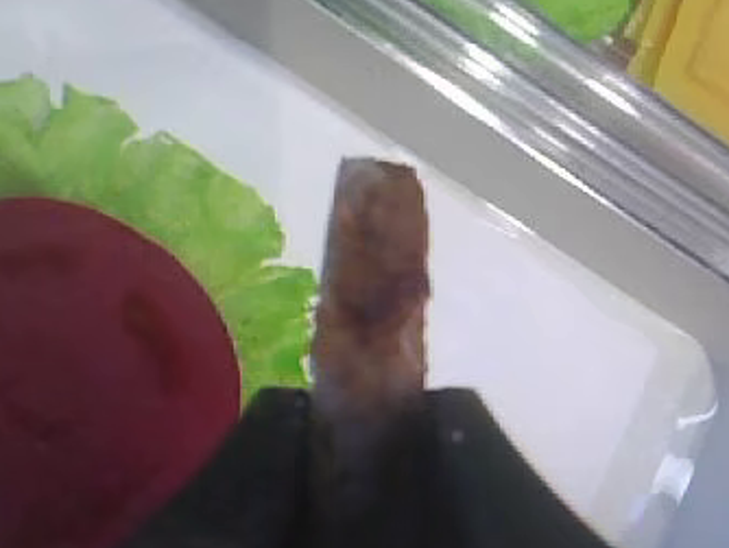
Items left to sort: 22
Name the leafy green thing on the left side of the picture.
It is a piece of lettuce, possibly a toy one.

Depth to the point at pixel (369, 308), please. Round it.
4 inches

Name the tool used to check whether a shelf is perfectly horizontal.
A spirit level

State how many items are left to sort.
There are 22 items left to sort.

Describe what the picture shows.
A dark gripper holds a brown strip-like piece above a white surface, with frilly green and round red food-like items on the left and a clear-edged container at the upper right.

